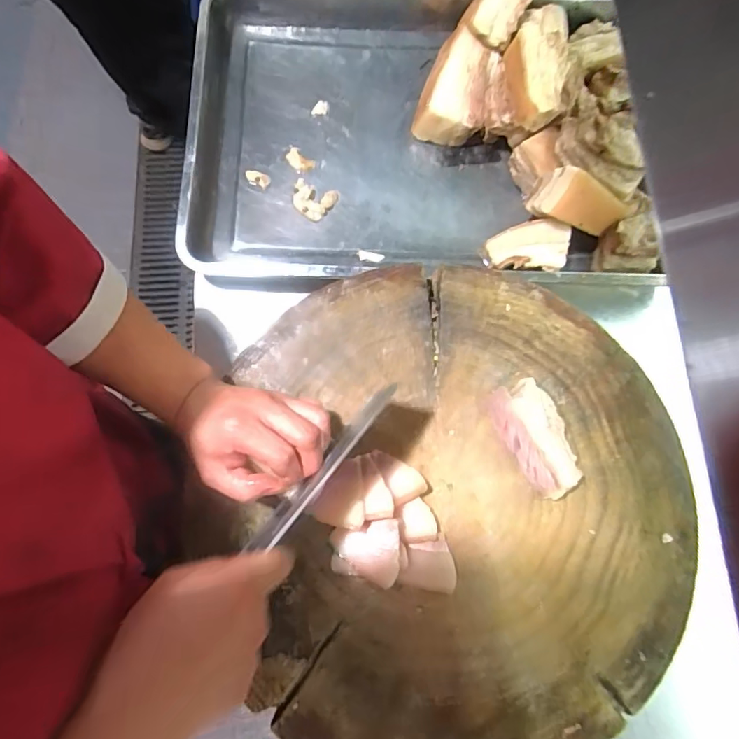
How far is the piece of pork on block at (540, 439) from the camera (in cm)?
48.3
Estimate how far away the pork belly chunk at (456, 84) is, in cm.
65.4
